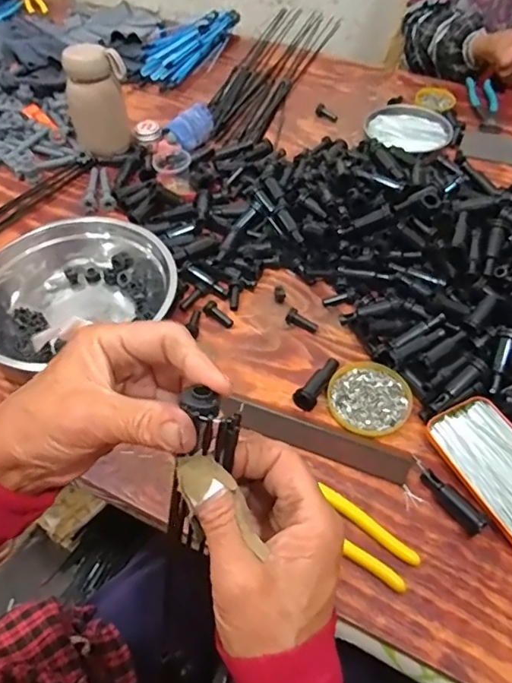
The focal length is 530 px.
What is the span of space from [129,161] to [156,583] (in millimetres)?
582

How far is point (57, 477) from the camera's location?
0.934ft

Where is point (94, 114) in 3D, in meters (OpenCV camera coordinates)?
(-0.237, -0.332, 0.778)

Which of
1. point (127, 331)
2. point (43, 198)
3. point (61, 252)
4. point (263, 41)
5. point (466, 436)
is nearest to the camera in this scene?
point (127, 331)

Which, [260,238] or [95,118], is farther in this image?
[95,118]

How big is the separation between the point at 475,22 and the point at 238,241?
782 mm

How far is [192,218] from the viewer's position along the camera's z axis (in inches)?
27.30

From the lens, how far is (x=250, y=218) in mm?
692

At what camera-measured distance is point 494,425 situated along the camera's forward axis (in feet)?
1.687

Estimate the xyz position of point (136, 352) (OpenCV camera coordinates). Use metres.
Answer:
(-0.063, 0.006, 0.276)

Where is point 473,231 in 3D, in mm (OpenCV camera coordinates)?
(250, -126, 614)

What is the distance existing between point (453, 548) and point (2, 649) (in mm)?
404

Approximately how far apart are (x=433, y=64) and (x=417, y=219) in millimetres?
707

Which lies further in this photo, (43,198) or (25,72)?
(25,72)

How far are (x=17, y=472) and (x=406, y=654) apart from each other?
332 mm

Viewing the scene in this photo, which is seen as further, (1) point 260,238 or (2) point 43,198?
(2) point 43,198

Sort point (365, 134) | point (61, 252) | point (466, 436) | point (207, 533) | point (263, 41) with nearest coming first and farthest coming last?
1. point (207, 533)
2. point (466, 436)
3. point (61, 252)
4. point (365, 134)
5. point (263, 41)

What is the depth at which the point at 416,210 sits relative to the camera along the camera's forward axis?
0.637 metres

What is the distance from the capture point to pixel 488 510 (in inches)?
18.48

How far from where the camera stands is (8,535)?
295 mm

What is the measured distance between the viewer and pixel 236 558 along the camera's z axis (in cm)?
23.7

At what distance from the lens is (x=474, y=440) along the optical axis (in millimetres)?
511

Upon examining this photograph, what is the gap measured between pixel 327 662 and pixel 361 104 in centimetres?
89.4
